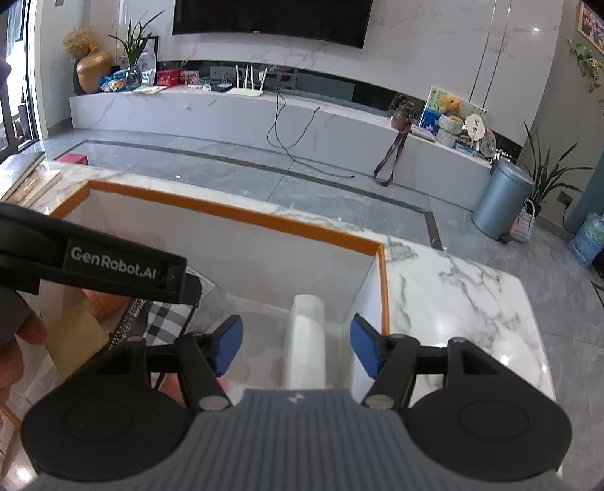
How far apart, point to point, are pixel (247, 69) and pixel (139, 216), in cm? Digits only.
159.9
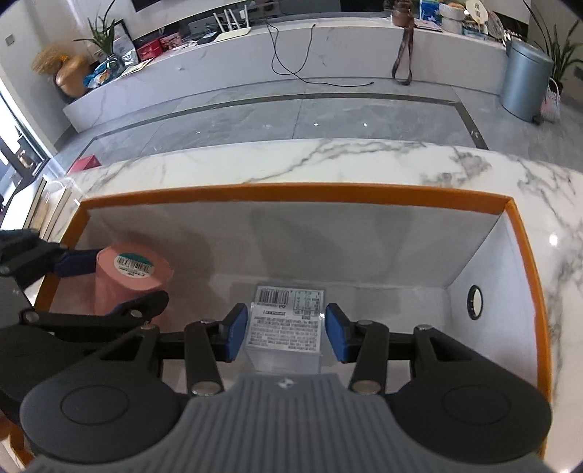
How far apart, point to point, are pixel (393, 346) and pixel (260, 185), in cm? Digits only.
9.7
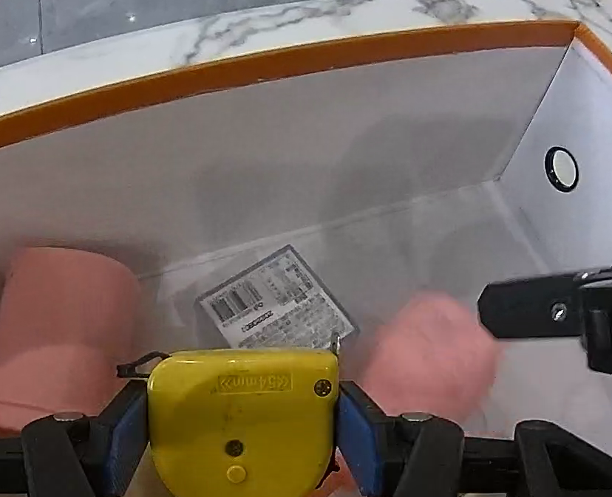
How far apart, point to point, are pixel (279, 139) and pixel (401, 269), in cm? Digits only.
9.7
